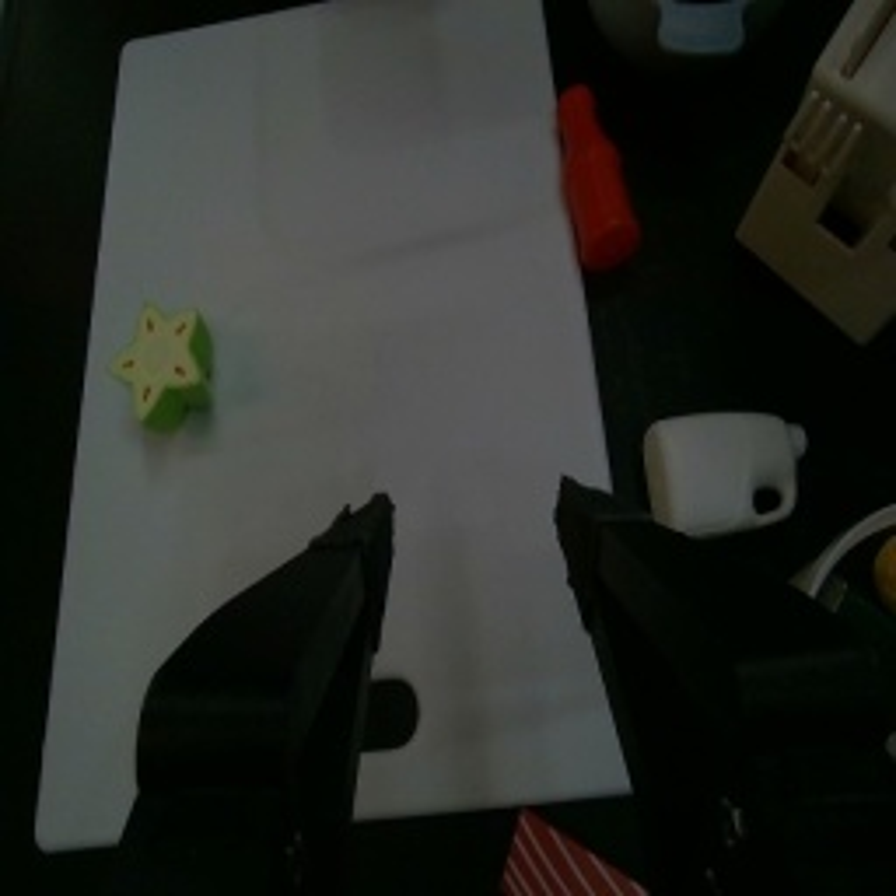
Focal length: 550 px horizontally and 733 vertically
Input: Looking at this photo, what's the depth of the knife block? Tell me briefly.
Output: The knife block sits 24.6 cm from the camera.
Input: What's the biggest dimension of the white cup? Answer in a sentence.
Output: The real-world length of the white cup comes to approximately 6.4 cm.
